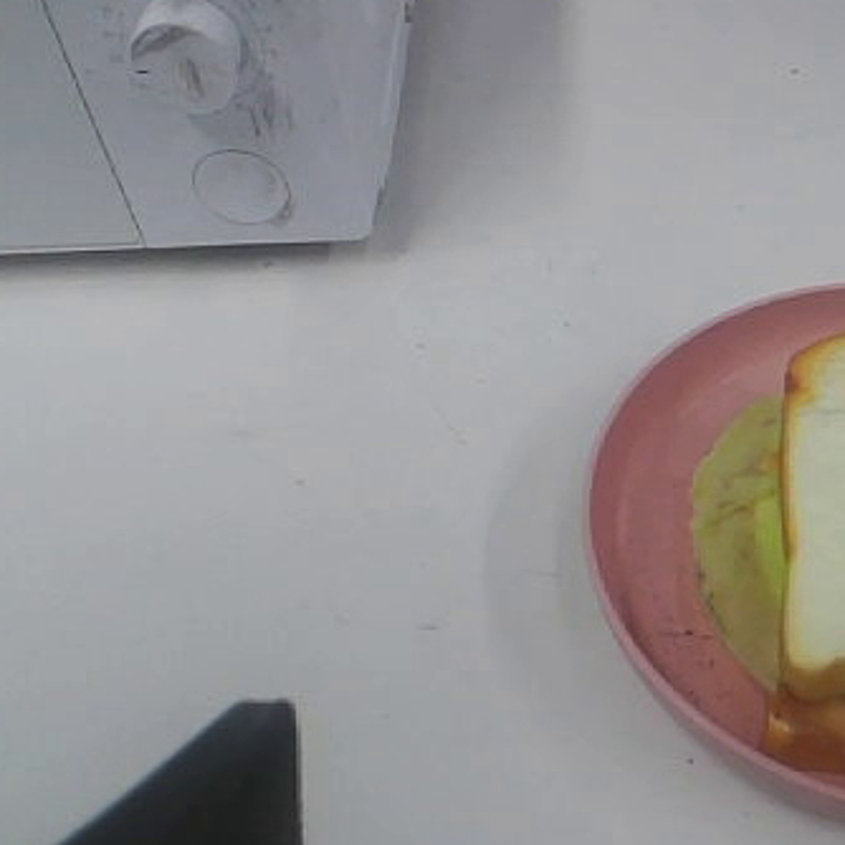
distance, fingertips to the pink plate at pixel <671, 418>: 33.7 cm
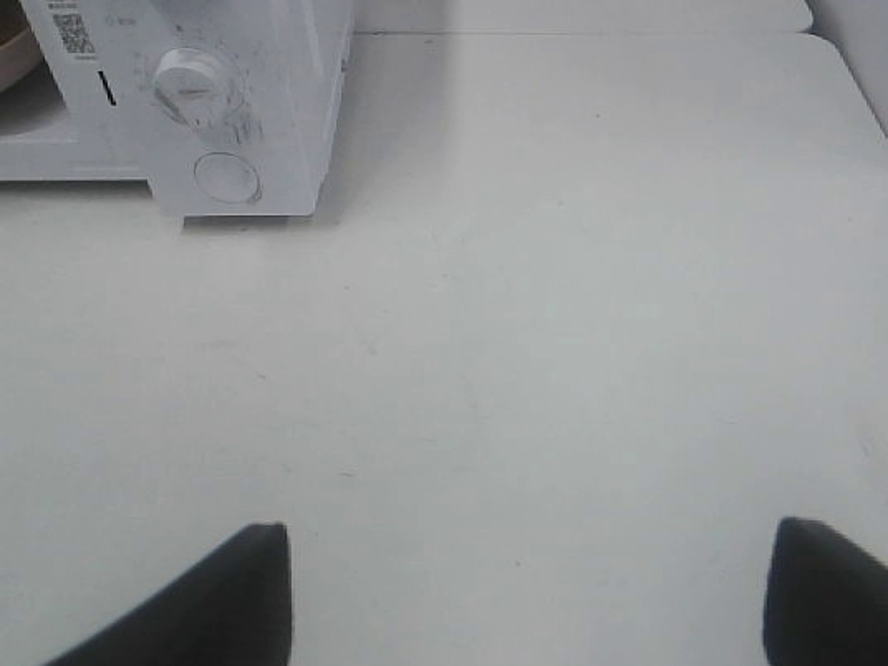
distance, fingertips to the smaller round button at pixel <226, 178>: 42.6 cm
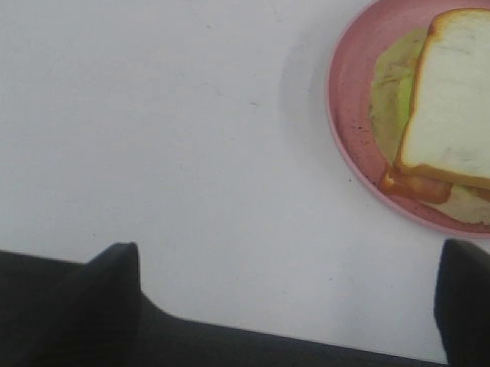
distance, fingertips to the sandwich: 26.5 cm
